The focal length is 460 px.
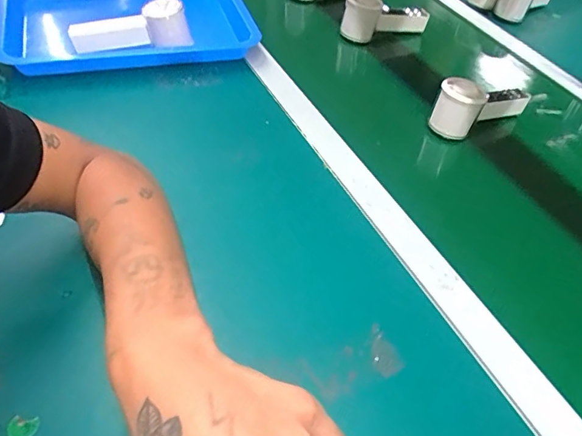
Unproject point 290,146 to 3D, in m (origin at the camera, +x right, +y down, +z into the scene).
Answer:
(-0.001, -0.087, 0.568)

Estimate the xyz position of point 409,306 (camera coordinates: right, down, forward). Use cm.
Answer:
(10.6, 8.0, 40.8)

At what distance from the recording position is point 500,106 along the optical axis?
1.989 feet

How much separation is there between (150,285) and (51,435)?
0.465 feet

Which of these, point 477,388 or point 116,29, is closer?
point 477,388

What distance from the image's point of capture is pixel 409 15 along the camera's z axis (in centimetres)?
82.1

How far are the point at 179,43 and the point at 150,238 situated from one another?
43.2 centimetres

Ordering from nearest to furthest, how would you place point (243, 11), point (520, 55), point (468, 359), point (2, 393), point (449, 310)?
point (2, 393) → point (468, 359) → point (449, 310) → point (243, 11) → point (520, 55)

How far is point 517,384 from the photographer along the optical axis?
0.372 m

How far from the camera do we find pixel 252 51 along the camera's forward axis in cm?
70.5

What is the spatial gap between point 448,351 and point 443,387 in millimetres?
32

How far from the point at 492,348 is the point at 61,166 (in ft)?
1.240

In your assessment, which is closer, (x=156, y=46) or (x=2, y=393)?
(x=2, y=393)

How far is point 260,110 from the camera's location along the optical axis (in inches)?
23.92

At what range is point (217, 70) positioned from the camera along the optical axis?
0.661 meters

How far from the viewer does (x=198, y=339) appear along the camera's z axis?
0.247 m

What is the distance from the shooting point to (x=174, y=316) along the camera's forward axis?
0.834ft

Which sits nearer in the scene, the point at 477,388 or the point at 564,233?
the point at 477,388

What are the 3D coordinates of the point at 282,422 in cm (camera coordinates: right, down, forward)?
(-0.4, 10.2, 22.8)

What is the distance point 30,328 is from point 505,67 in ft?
2.945

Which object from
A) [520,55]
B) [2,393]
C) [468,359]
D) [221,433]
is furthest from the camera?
[520,55]

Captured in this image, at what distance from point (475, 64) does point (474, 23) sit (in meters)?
0.122

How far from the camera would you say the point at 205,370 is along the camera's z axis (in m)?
0.234
